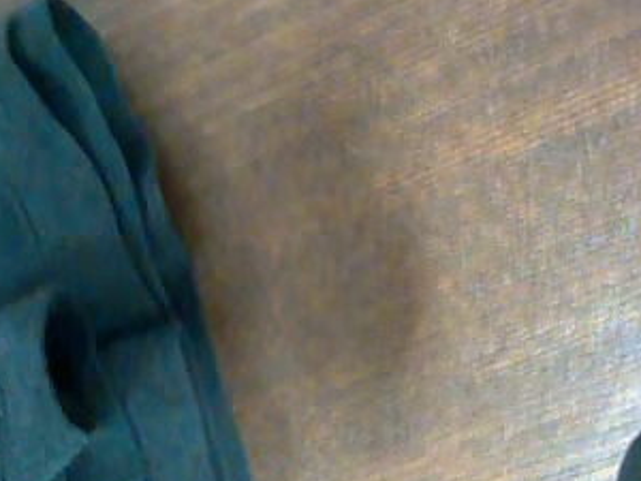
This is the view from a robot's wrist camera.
Determine the distance from the spot at pixel (x=259, y=319) to the spot at pixel (x=436, y=278). [centimeters] A rough figure will do. Leave out the unit.
Answer:
4
Find the depth of the spot at pixel (x=436, y=278). [centimeters] A rough figure will do. Leave out the unit.
Answer:
15
What's the depth to the spot at pixel (x=524, y=169) (centimeters)? A rough figure will do. Leave out the unit.
Answer:
15
Judge whether the spot at pixel (x=116, y=345) lies more than 7 cm away from the camera. (Y/N)
Answer:
Y
